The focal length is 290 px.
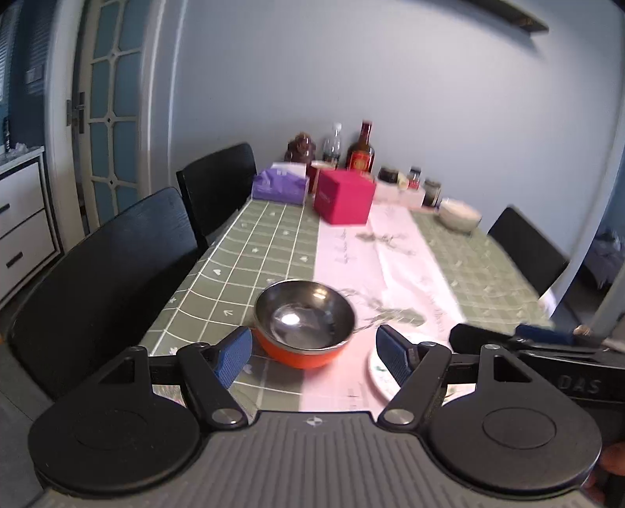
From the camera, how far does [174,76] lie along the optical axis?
922 mm

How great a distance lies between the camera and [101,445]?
0.129 ft

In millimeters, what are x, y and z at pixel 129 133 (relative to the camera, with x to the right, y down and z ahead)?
(-917, -613, 1176)

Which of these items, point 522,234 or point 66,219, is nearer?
point 522,234

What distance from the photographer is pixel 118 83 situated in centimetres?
105.2

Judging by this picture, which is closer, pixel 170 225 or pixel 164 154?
pixel 170 225

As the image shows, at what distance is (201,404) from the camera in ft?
0.208

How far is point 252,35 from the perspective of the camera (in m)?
0.839

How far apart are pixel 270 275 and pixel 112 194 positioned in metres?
1.432

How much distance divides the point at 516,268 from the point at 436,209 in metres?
0.399

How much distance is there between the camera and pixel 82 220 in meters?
1.506

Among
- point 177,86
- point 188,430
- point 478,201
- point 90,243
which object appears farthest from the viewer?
point 478,201

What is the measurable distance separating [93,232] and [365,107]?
0.933 meters

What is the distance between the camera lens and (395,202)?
100.2cm

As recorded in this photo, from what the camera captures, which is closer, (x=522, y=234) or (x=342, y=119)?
(x=522, y=234)

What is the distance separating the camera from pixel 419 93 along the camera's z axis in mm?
897

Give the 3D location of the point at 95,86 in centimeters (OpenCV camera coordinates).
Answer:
(-118.6, -92.9, 107.5)

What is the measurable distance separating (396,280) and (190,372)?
54.1cm

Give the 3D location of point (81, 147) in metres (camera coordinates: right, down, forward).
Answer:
(-1.381, -0.653, 1.265)

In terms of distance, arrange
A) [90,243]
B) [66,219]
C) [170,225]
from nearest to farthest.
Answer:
[90,243], [170,225], [66,219]

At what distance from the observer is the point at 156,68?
89.0 centimetres

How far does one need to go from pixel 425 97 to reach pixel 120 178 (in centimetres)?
152.3

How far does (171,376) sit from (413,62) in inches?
44.44
